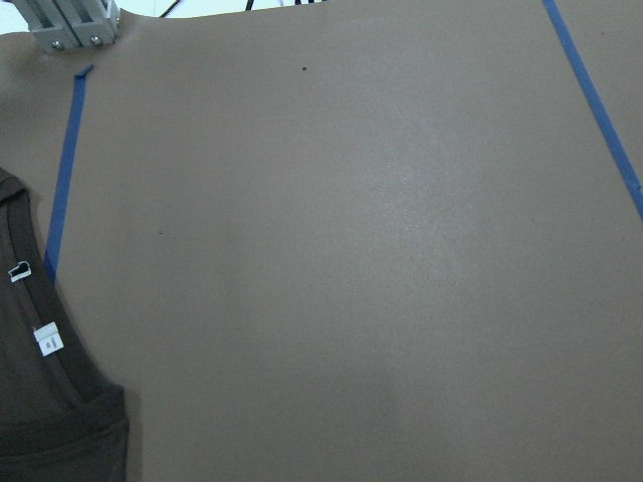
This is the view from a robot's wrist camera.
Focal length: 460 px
Find the depth of the spot at pixel <465, 40>. In inches, please. Round it.
15 inches
Now find how far the spot at pixel <212, 437> is from the spot at pixel <39, 317>. In inches, please. Round it.
5 inches
Is the spot at pixel <606, 101> more than 20 inches from where the picture was taken? Answer yes or no.
no
Work out how far the spot at pixel <212, 437> is from the camera's viewpoint. In inches, please. Round it.
10 inches
